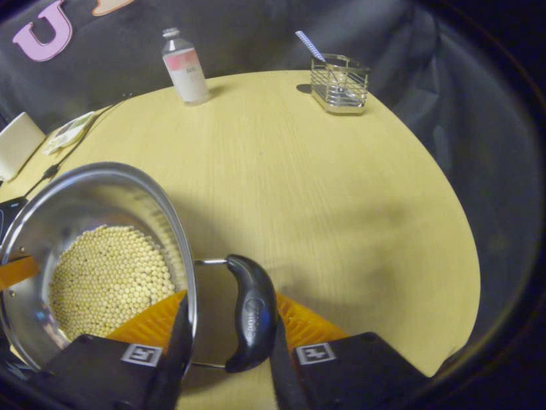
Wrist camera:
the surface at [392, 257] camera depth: 180 mm
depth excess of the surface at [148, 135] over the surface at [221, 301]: 143 mm
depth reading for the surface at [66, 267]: 149 mm
